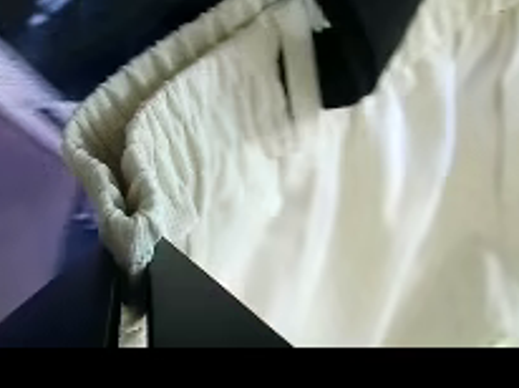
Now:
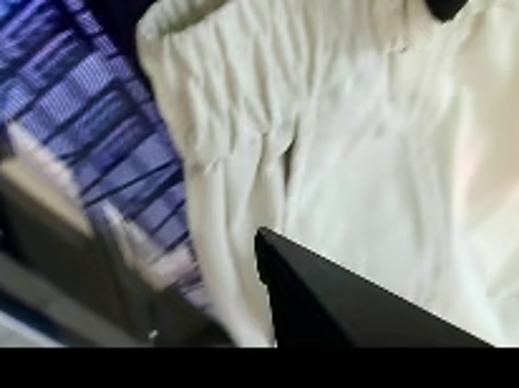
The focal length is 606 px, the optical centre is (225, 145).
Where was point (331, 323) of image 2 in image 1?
on the gripper
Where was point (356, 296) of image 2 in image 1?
on the gripper
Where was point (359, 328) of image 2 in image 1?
on the gripper
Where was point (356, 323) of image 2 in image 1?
on the gripper
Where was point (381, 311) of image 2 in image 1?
on the gripper
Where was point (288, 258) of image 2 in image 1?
on the gripper
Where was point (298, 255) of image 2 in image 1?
on the gripper
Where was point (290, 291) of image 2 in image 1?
on the gripper
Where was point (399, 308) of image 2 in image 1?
on the gripper
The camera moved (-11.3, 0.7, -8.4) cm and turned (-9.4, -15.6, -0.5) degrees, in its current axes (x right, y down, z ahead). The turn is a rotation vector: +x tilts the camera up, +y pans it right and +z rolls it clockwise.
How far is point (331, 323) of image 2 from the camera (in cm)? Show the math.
Match in image 1: it moves with the camera, so can't triangulate
Estimated depth ~ 11.9 cm
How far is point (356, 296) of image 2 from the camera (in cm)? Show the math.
Match in image 1: it moves with the camera, so can't triangulate
Estimated depth ~ 12.0 cm
